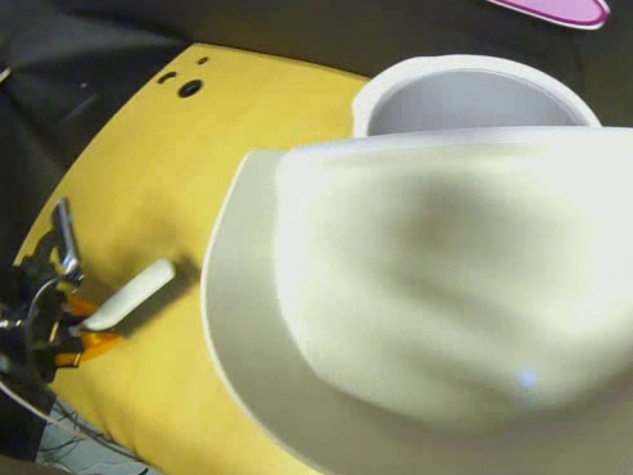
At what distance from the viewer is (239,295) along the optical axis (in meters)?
0.17

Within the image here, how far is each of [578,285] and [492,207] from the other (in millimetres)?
50

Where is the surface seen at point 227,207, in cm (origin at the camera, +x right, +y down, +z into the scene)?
(-4.1, -1.5, 18.2)

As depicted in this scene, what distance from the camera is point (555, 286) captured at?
0.443 feet

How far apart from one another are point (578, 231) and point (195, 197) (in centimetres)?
61.6

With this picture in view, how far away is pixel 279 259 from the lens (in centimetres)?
18.9

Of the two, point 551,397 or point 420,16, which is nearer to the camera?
point 551,397

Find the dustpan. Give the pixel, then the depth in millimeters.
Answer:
(485, 294), 147 millimeters

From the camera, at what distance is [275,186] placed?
0.20m

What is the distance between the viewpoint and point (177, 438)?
503 millimetres

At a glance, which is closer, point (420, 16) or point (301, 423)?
point (301, 423)

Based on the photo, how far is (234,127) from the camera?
2.356ft

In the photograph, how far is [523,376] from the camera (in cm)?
12.8

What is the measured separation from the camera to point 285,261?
18.8 centimetres

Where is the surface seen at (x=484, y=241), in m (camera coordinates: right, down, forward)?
(0.066, 0.002, 0.152)

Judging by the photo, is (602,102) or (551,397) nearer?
(551,397)

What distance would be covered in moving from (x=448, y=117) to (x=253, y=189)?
0.31 m

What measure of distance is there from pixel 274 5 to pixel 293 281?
1.825 ft
